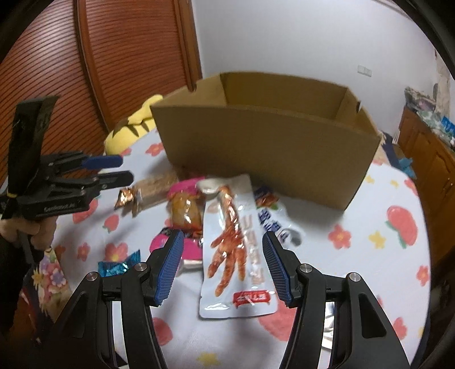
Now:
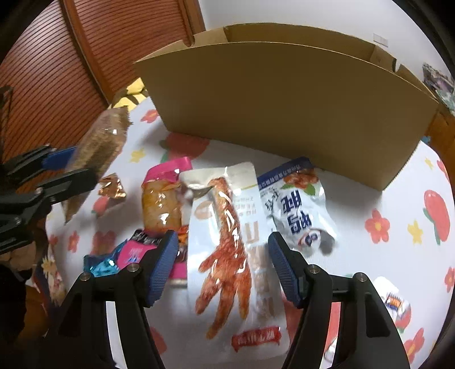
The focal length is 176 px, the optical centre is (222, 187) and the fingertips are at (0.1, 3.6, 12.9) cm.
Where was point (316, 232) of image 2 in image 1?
[287, 231]
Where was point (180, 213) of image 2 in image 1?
[200, 215]
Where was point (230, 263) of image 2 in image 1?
[232, 241]
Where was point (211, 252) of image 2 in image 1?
[219, 234]
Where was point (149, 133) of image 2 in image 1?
[153, 165]
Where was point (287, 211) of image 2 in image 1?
[262, 222]
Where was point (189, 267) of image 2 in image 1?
[204, 248]
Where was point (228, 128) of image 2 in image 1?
[221, 163]
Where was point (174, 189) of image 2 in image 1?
[195, 198]
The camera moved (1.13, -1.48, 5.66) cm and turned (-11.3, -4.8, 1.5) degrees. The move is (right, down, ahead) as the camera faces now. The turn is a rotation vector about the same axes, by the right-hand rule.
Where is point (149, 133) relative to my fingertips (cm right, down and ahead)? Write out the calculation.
In image 1: (153, 165)
Lens distortion: too large to triangulate
Depth ~ 26.2 cm
Right of the camera ~ -12.2 cm
Down from the camera ~ -9.0 cm
From the fingertips = (right, down, depth) - fingertips = (-12.2, -9.0, 26.2) - (0.1, 3.6, 12.9) = (-12.3, -12.6, 13.3) cm
Would closing now pinch that exact spot? no
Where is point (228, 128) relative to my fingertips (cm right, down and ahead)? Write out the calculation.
In image 1: (221, 163)
Lens distortion: small
With the camera's turn undone = (221, 163) rotated by (11.3, 4.8, -1.5) degrees = (235, 126)
Parallax in x = 235 - 228 = 7 px, too small to triangulate
Depth ~ 16.6 cm
Right of the camera ~ 0.6 cm
Down from the camera ~ -5.9 cm
From the fingertips = (right, down, depth) - fingertips = (0.6, -5.9, 16.6) - (0.1, 3.6, 12.9) = (0.5, -9.5, 3.7) cm
Would closing now pinch that exact spot? no
